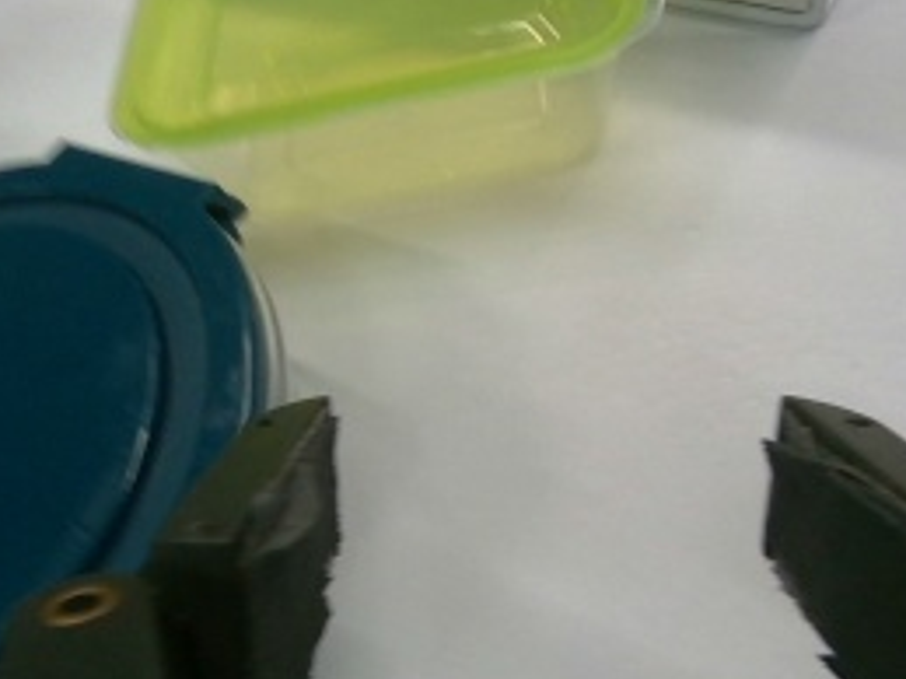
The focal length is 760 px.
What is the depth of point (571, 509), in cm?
19.2
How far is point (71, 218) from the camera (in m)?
0.17
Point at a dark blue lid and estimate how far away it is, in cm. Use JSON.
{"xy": [8, 362], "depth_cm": 15.4}
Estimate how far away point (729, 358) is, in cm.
20.1
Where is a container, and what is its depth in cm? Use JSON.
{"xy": [344, 99], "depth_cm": 20.1}
